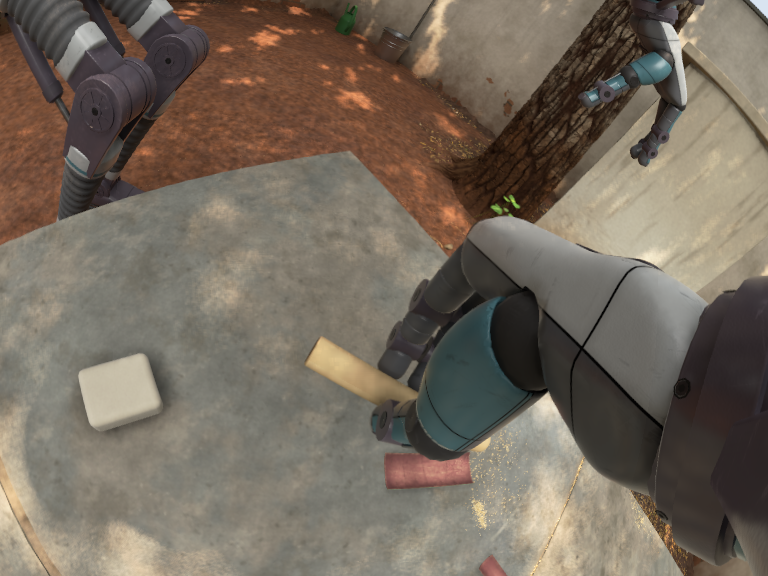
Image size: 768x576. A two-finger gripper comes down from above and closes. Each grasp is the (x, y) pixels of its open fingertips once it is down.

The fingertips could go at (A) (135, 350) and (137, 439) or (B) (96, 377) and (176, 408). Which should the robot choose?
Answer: A

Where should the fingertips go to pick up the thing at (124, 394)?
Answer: [[112, 356], [135, 437]]

